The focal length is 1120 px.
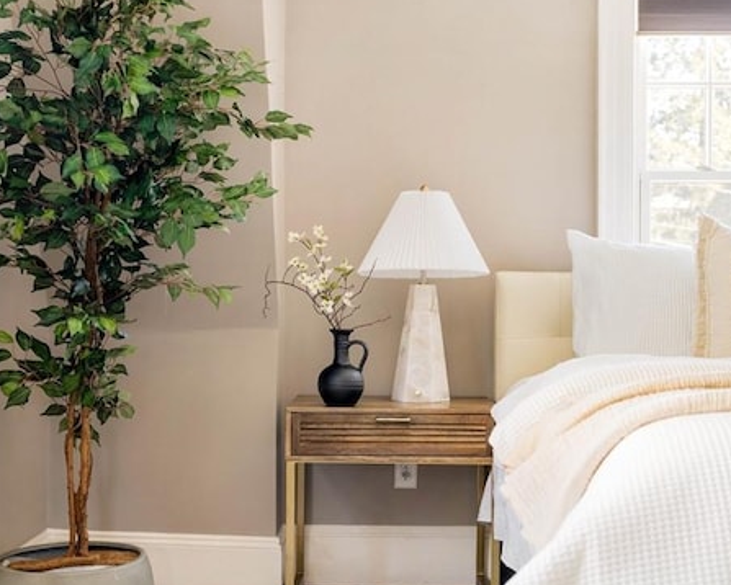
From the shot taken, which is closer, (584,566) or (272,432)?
(584,566)

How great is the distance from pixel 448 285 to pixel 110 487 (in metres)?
1.29

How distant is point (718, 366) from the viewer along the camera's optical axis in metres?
2.28

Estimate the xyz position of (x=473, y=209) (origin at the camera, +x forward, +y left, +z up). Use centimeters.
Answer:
(380, -37, 28)

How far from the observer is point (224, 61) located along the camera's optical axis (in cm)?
318

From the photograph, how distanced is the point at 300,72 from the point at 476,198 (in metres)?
0.73

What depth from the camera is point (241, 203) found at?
2884mm

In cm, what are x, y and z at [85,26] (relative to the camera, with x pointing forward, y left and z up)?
(283, 69, 66)

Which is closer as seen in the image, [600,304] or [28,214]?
[28,214]

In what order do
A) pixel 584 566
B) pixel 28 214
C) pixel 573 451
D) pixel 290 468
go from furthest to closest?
pixel 290 468 > pixel 28 214 > pixel 573 451 > pixel 584 566

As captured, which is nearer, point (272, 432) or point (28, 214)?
point (28, 214)

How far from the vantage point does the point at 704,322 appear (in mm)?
3125

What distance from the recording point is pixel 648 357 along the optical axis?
2.96 metres

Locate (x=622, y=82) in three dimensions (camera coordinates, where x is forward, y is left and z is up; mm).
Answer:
(3766, -870, 713)

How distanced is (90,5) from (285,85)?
1041mm

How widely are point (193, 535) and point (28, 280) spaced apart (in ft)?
3.15

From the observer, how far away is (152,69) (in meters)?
2.83

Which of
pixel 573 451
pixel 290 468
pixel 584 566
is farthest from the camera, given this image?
pixel 290 468

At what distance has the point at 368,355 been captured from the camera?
3.79 m

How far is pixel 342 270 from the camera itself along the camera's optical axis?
11.5ft

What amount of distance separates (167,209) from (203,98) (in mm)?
292

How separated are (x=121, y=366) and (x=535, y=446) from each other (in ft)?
3.89

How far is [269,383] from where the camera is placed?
3.62 metres
